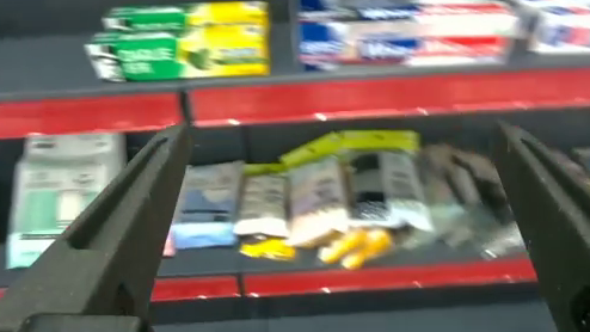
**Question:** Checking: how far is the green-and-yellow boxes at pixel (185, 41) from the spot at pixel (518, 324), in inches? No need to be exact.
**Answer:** around 42 inches

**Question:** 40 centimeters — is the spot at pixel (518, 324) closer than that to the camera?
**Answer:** no

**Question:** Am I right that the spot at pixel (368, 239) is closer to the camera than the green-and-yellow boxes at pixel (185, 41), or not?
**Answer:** no

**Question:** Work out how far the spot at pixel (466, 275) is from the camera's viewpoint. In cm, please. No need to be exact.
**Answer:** around 72 centimeters

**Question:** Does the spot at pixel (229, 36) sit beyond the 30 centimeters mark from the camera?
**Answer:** yes

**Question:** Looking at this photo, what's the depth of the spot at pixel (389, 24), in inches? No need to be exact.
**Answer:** around 16 inches

